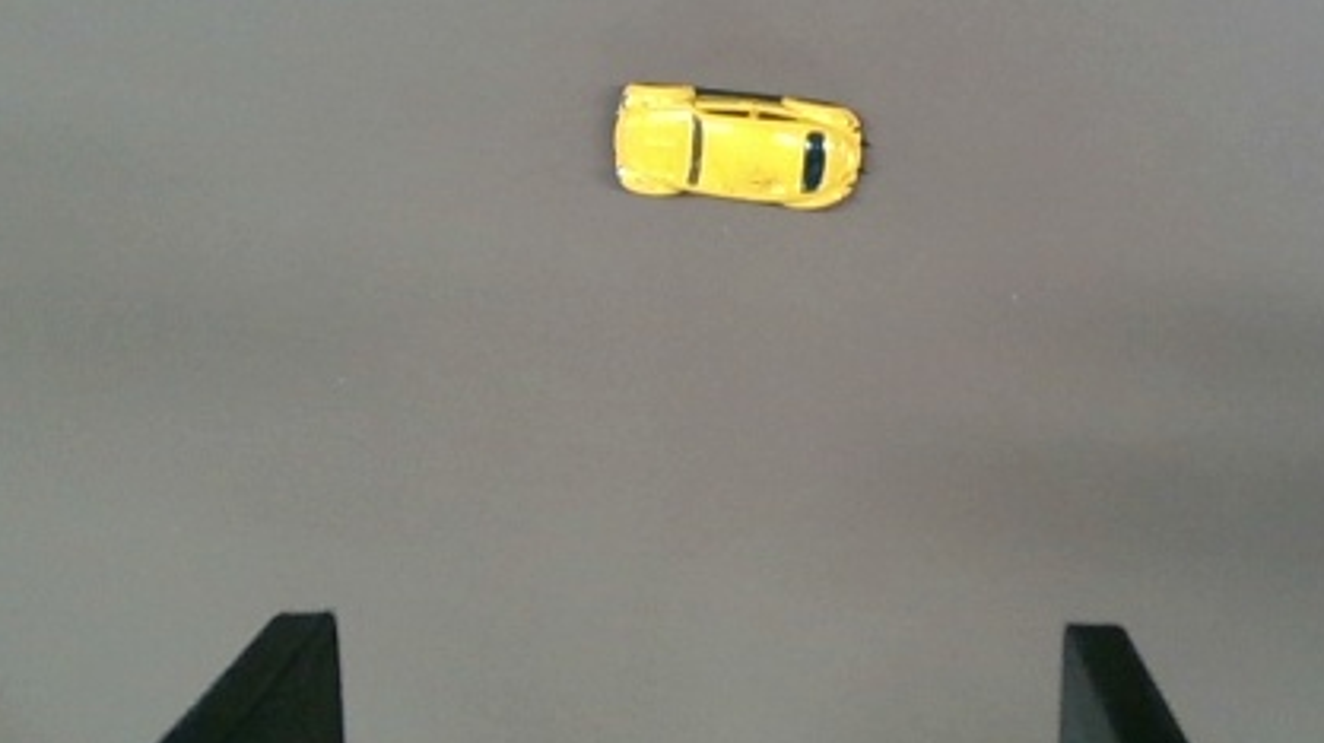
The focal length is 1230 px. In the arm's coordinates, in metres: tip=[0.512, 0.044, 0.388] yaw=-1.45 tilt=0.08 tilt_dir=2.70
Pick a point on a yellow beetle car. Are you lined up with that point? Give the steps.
Yellow beetle car: pixel (779, 150)
Spot straight below the gripper: (793, 190)
Error right in the image ≈ -0.005 m
Error up in the image ≈ 0.017 m
Image right, in the arm's axes = (cos(yaw), sin(yaw)) = (cos(-1.45), sin(-1.45)) = (0.121, -0.993)
Image up, in the arm's axes = (-sin(yaw), cos(yaw)) = (0.993, 0.121)
Move = error right × image right + error up × image up = -0.005 × (0.121, -0.993) + 0.017 × (0.993, 0.121) = (0.016, 0.007) m
New position = tip + move = (0.512, 0.044) + (0.016, 0.007) = (0.528, 0.051) m
Distance to move = √(0.016² + 0.007²) = 0.017 m
Lined up (within 0.02 m)? 0.017 < 0.02, so yes
